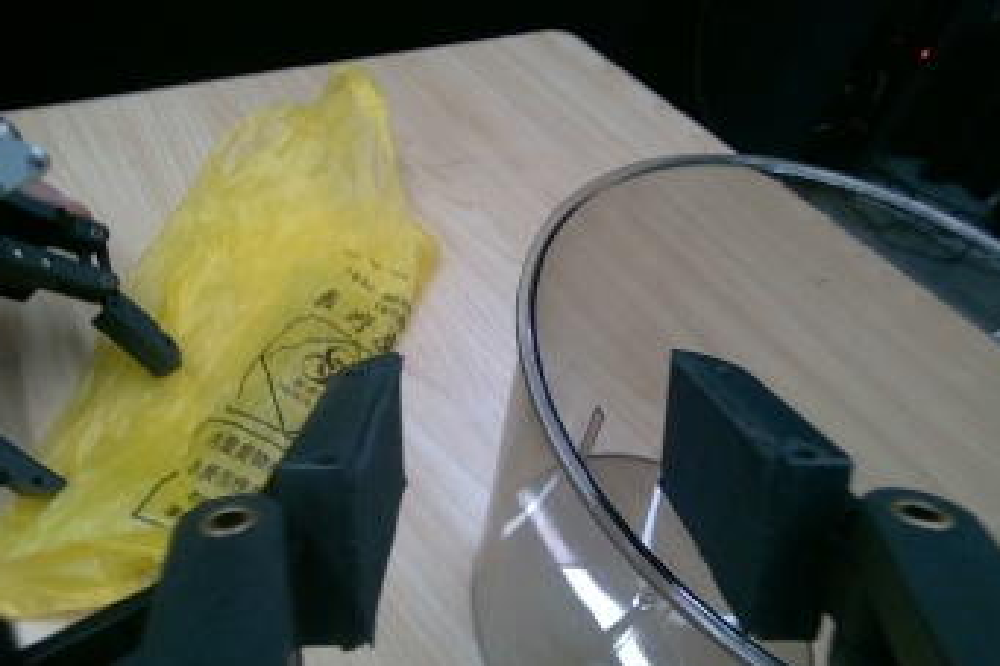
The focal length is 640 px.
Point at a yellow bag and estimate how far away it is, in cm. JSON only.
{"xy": [280, 277], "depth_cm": 33.5}
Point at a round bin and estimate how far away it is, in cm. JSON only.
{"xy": [758, 262], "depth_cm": 19.0}
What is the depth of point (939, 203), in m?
1.777
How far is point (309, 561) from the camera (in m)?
0.070
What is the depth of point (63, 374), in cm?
29.6
